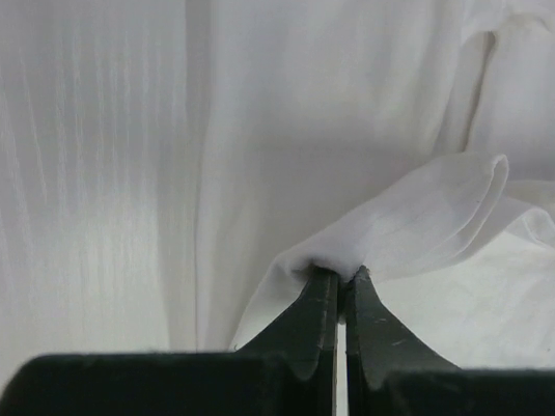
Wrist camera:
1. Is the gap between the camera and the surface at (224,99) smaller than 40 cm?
Yep
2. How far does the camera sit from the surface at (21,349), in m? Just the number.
0.189
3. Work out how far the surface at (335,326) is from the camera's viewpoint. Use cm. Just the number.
9.5
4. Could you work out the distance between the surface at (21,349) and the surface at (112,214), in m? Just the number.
0.066
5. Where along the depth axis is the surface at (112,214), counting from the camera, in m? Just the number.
0.180
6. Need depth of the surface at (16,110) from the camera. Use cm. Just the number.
15.7
